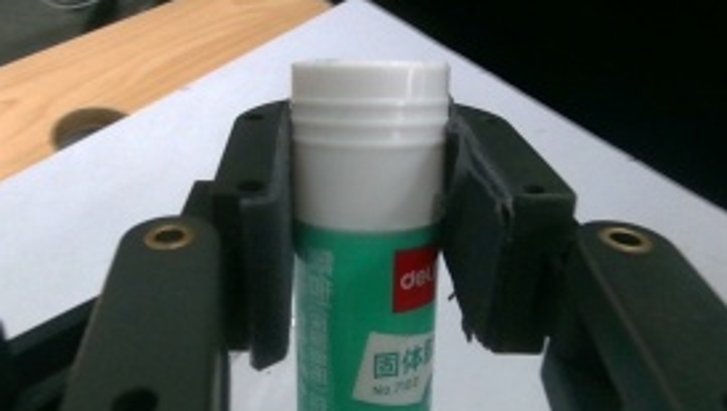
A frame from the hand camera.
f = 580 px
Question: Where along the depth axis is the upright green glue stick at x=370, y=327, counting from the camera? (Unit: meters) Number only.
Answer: 0.09

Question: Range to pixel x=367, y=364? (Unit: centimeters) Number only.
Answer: 9

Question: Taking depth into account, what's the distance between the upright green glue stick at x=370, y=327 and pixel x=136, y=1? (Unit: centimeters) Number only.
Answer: 164

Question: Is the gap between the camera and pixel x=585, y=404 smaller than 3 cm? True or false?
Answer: false

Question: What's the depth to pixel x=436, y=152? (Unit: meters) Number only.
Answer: 0.10

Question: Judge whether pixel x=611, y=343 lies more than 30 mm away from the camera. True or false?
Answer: true

